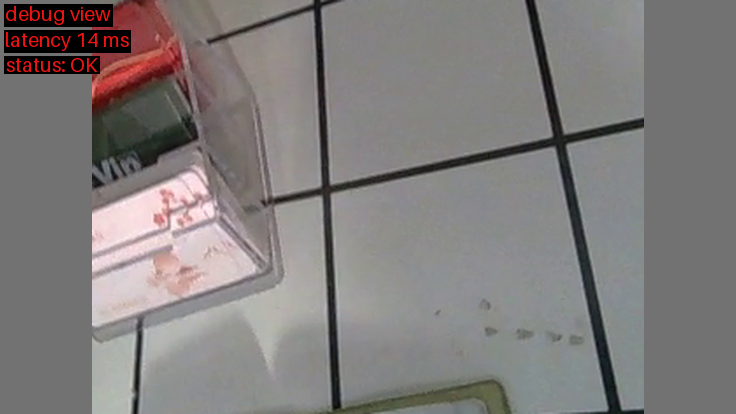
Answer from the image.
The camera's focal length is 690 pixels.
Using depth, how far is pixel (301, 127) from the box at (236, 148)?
I get 1.4 inches.
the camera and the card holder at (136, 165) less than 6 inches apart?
No
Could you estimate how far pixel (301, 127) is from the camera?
Depth: 12.7 inches.
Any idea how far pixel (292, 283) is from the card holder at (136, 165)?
About 3.4 inches, straight-line.
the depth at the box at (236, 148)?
I'd say 12.0 inches.
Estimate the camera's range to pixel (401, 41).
I'd estimate 12.5 inches.
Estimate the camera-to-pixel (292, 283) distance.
The depth is 11.8 inches.
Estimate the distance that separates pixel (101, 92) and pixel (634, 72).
Around 8.8 inches.
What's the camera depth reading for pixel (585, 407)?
I'd estimate 9.7 inches.
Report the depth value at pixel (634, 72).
Estimated at 10.7 inches.
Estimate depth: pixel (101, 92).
11.8 inches from the camera.
